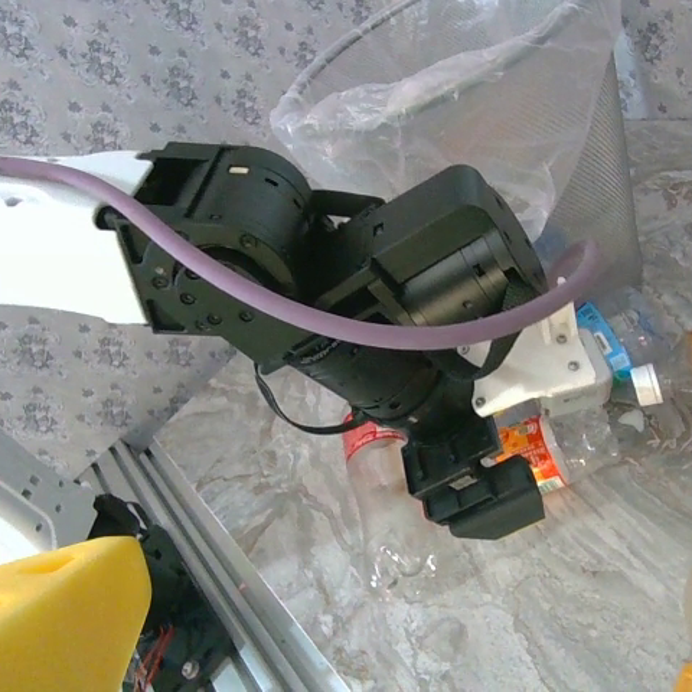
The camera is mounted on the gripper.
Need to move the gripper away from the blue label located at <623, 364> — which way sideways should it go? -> left
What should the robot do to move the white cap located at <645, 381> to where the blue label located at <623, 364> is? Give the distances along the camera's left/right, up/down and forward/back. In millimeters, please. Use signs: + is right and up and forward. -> (-10, +12, +16)
